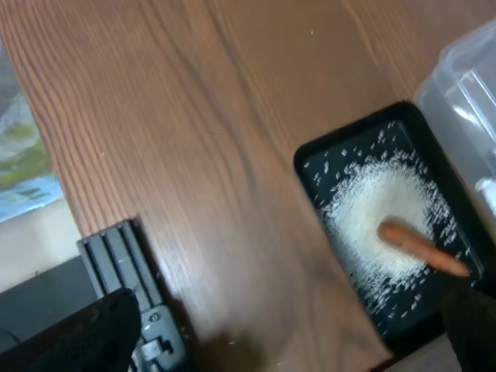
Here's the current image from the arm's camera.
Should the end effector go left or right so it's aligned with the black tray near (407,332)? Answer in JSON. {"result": "right"}
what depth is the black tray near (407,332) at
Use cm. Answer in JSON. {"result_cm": 41.1}
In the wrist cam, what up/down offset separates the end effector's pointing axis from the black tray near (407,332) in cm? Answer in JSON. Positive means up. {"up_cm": -26.9}
